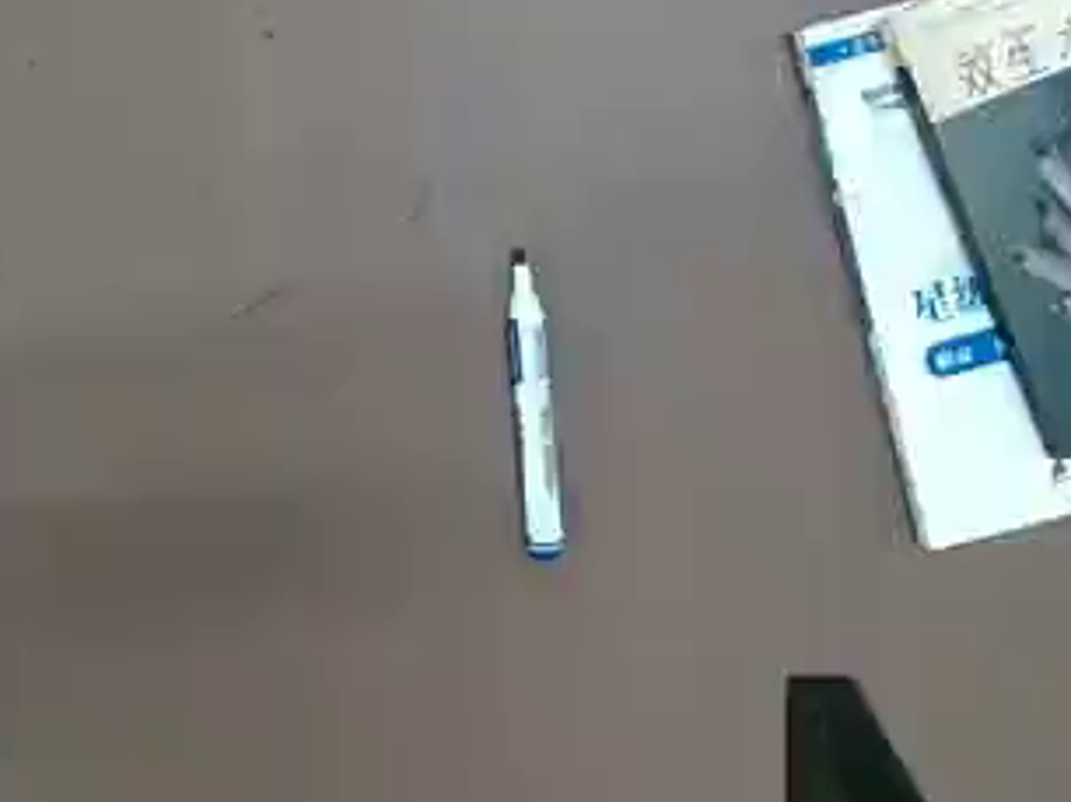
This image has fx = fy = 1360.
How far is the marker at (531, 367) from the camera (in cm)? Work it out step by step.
True size ≈ 13.6 cm
Edge pixels: (523, 249), (544, 557)
Size in the image = √((544 − 523)² + (557 − 249)²) = 309 px
Depth = focal length × true size ÷ size in the image = 1360 × 13.6 ÷ 309 = 59.9 cm
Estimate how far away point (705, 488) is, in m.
0.606
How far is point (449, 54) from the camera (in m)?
0.598
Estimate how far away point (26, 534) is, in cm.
59.9
